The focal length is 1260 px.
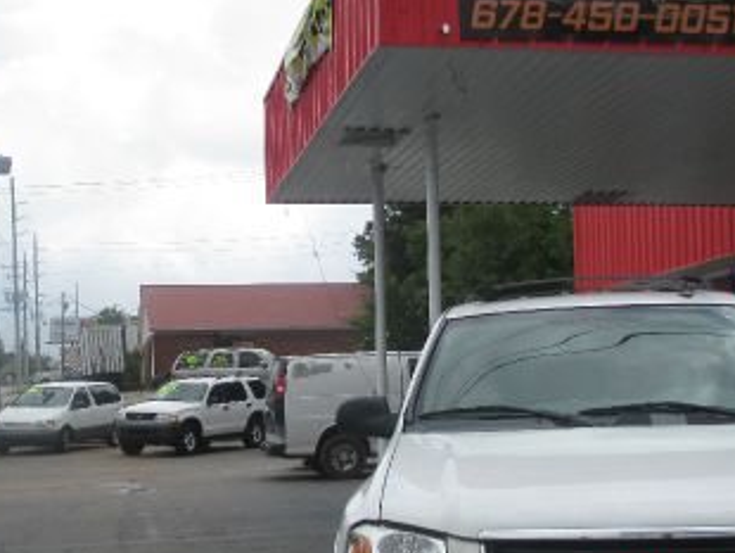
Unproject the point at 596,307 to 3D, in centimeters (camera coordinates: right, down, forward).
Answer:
(103, 14, 580)

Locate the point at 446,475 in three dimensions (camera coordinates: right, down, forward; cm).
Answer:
(27, 67, 425)

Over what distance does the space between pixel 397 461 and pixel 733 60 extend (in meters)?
6.71

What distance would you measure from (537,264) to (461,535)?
3228cm

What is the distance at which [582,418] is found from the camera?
4976mm

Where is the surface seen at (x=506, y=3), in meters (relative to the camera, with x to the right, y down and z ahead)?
(1.03, -2.04, 9.69)

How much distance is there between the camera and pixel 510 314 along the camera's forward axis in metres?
5.85

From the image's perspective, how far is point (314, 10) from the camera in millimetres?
11808

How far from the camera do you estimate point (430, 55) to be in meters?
9.86

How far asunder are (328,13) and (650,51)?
290cm

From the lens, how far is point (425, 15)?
375 inches

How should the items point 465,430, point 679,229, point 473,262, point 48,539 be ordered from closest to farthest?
point 465,430, point 48,539, point 679,229, point 473,262

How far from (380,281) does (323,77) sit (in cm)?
345

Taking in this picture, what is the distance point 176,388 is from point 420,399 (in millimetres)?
22159

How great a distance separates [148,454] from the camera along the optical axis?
2700 centimetres

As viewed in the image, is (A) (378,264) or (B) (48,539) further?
(A) (378,264)

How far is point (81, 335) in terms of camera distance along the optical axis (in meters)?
68.0

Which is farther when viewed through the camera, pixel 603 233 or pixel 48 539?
pixel 603 233

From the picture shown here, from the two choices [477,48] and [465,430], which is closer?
[465,430]

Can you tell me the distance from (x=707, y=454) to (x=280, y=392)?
15790mm

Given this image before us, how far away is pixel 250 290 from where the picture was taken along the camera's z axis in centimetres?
6630

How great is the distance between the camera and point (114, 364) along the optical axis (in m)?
60.5

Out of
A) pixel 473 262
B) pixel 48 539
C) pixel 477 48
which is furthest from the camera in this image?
pixel 473 262
